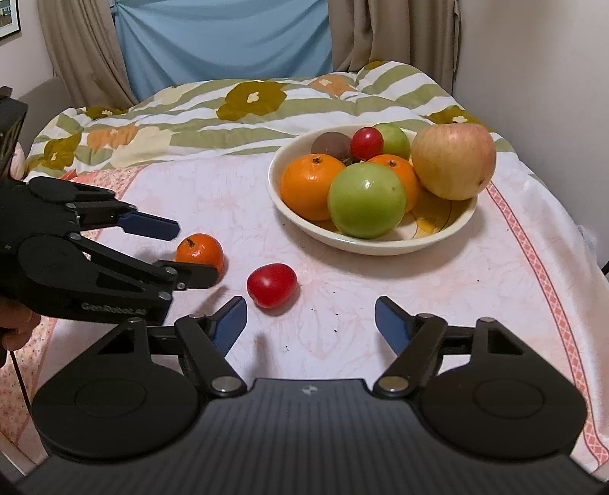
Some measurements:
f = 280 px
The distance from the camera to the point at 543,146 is 26 inches.
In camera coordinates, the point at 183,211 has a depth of 11 inches.
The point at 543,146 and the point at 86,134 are 65 inches apart.
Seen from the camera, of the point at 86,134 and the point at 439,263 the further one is the point at 86,134.
